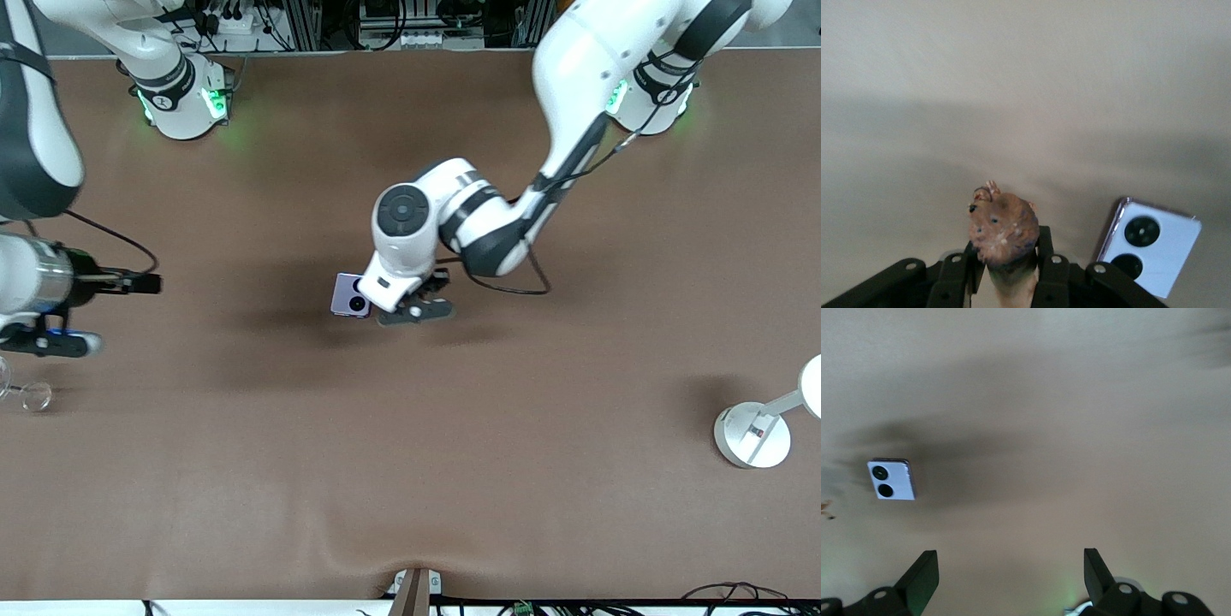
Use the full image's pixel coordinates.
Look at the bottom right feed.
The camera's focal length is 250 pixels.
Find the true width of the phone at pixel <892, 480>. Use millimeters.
80 mm, roughly.
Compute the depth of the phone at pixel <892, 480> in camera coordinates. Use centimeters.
Looks like 47.5 cm.
